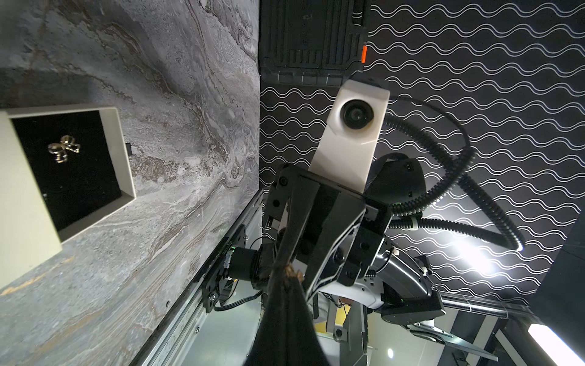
Q1. Need depth of the open jewelry box at x=124, y=158 from the camera.
A1. 16.6 cm

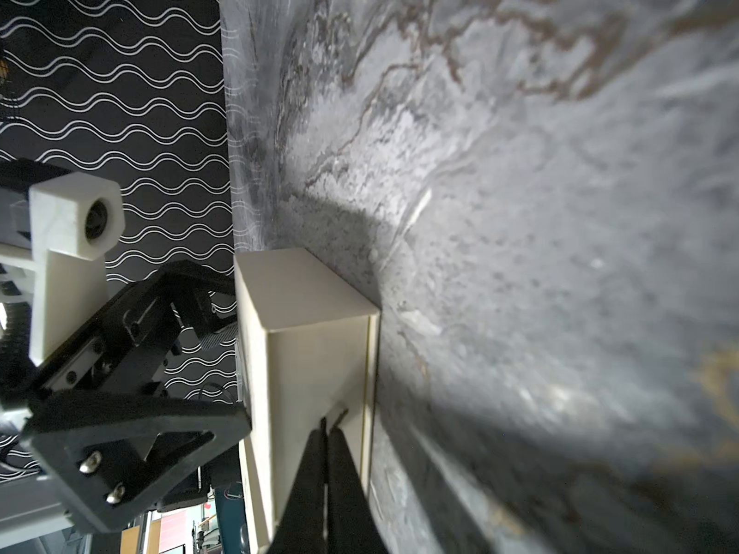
Q2. Need depth of point x=85, y=304 from the camera.
A2. 15.0 cm

